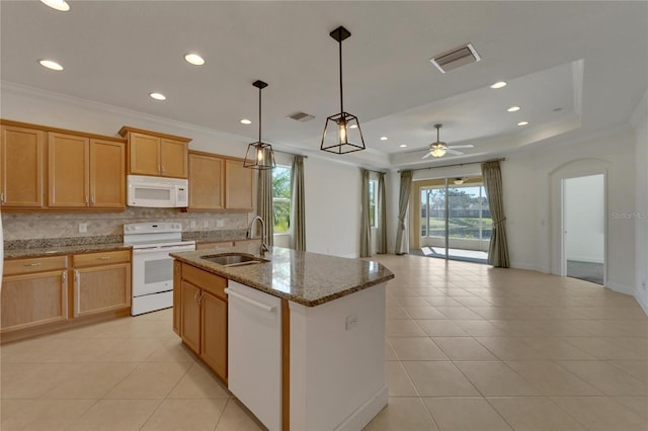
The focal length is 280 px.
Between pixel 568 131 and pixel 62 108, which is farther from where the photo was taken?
pixel 568 131

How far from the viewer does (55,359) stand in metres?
2.54

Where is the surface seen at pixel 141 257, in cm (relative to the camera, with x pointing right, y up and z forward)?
(-236, -54, 356)

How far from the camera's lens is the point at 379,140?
6.42 metres

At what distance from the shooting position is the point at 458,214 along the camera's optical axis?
307 inches

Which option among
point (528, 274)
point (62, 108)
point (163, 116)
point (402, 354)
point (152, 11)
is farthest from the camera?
point (528, 274)

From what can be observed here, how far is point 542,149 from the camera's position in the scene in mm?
6000

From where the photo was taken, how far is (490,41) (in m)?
2.29

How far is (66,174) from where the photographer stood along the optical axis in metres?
3.28

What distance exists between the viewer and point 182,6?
195 cm

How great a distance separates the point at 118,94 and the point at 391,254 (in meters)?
7.58

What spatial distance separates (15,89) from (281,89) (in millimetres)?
3045

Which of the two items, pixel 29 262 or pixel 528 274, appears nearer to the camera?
pixel 29 262

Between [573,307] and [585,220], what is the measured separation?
482cm

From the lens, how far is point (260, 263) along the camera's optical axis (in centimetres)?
228

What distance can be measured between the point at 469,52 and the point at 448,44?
0.81 feet

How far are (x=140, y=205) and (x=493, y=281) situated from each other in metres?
6.10

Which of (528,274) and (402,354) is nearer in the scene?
(402,354)

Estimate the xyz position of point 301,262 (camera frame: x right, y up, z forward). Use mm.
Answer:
(-192, -398, 2328)

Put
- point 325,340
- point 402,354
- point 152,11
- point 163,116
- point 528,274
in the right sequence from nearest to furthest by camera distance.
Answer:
point 325,340, point 152,11, point 402,354, point 163,116, point 528,274

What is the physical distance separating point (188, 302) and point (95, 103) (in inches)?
121

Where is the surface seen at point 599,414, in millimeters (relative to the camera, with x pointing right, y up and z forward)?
(1865, -1345, 1862)

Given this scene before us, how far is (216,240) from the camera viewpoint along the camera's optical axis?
4320 millimetres
